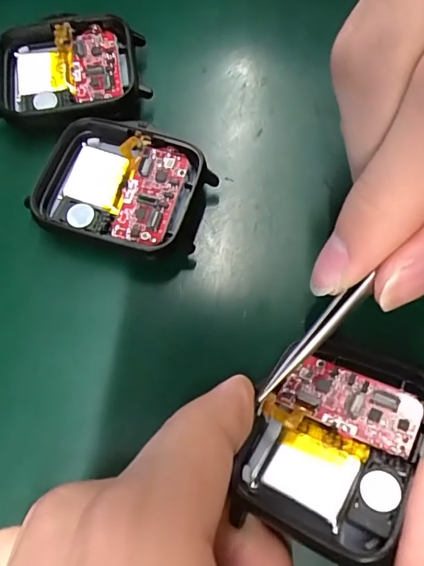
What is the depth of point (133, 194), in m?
0.12
